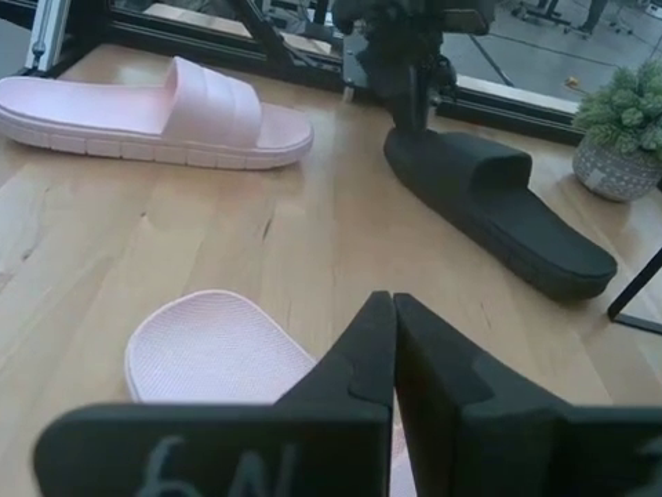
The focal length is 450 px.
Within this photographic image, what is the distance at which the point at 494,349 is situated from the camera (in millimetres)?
298

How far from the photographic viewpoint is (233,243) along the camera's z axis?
1.050 feet

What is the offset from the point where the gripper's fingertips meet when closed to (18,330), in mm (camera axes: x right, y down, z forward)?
(-174, 24, 126)

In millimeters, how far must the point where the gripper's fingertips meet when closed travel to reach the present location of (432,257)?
257

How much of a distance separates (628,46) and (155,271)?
473.8 centimetres

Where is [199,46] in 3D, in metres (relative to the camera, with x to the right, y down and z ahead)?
(-0.150, -0.231, 0.518)

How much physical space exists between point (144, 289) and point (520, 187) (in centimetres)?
33.0

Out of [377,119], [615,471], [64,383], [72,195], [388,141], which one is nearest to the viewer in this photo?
[615,471]

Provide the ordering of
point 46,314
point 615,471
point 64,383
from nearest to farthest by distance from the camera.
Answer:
1. point 615,471
2. point 64,383
3. point 46,314

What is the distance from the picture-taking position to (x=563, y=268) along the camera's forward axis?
0.334 meters

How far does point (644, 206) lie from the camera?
51.3 cm

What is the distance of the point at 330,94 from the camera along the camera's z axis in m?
0.551

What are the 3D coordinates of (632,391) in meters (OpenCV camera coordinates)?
(0.202, 0.096, 0.295)

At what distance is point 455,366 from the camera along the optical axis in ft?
0.234

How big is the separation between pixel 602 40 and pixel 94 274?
4.709 metres

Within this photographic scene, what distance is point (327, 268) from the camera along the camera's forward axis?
1.058 feet

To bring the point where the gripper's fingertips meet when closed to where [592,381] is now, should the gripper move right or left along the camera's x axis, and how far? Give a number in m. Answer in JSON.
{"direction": "right", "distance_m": 0.160}

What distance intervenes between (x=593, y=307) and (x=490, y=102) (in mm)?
346

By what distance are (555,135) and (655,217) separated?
0.167 metres

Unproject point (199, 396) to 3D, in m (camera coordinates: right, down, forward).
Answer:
(-0.058, 0.066, 0.202)

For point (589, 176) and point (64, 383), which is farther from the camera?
point (589, 176)

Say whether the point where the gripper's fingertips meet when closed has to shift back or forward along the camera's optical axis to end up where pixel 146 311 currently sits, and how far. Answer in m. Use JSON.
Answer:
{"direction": "forward", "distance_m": 0.153}

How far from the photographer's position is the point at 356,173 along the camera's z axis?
1.407ft

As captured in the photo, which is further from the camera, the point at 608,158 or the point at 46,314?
the point at 608,158

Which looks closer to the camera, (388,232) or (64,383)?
(64,383)

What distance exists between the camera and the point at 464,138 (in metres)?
0.418

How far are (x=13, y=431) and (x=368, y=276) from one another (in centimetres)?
21.6
